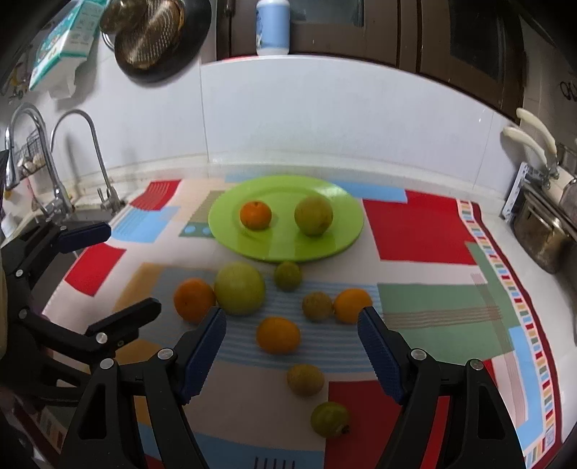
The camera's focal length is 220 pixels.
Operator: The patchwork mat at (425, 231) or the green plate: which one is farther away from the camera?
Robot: The patchwork mat.
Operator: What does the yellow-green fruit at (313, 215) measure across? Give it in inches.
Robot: 2.0 inches.
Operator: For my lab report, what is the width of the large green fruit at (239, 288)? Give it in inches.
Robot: 1.8 inches.
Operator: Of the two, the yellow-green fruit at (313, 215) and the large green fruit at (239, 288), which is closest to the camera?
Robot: The large green fruit.
